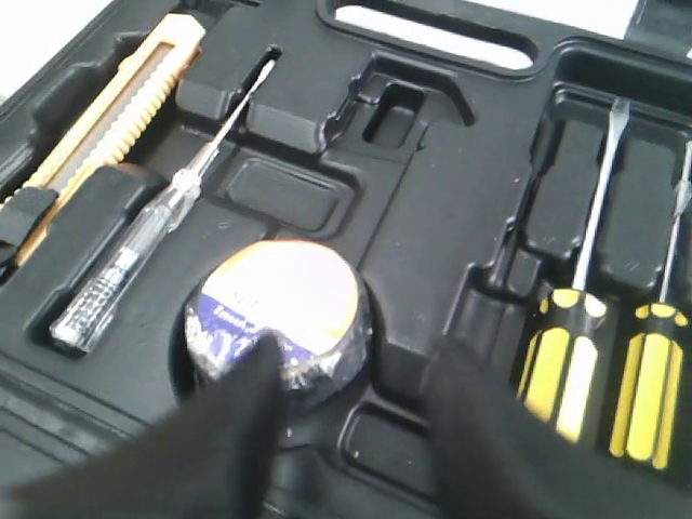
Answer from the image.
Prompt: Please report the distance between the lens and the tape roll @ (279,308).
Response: The z-distance from the camera to the tape roll @ (279,308) is 151 mm.

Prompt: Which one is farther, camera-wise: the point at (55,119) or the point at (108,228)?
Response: As for the point at (55,119) and the point at (108,228), the farther away is the point at (55,119).

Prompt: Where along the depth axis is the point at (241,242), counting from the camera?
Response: Seen from the camera, the point at (241,242) lies at a depth of 181 mm.

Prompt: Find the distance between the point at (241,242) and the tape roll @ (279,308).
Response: The 3D distance between the point at (241,242) and the tape roll @ (279,308) comes to 39 mm.

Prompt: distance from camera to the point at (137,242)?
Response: From the viewpoint of this photo, the point at (137,242) is 179 mm away.

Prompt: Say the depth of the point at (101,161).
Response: Along the camera's viewing axis, the point at (101,161) is 204 mm out.

